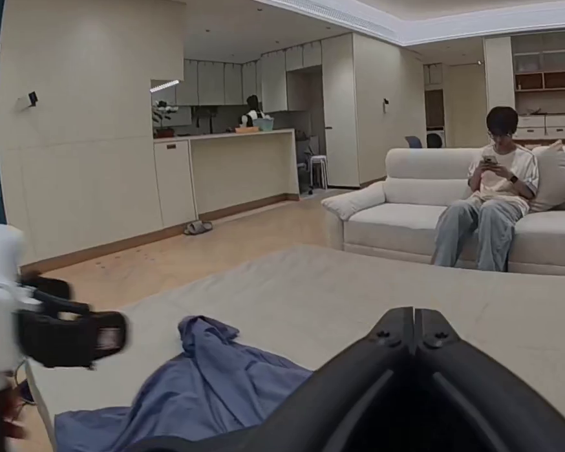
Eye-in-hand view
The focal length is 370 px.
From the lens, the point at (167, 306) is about 1.13 m away.
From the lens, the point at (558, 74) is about 4.03 m away.
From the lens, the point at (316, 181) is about 5.97 m away.
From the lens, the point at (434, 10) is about 4.30 m away.
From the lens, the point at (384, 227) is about 2.33 m away.
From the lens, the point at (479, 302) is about 0.86 m away.
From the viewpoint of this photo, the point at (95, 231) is 3.19 m away.
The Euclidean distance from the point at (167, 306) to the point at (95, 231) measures 2.47 m.
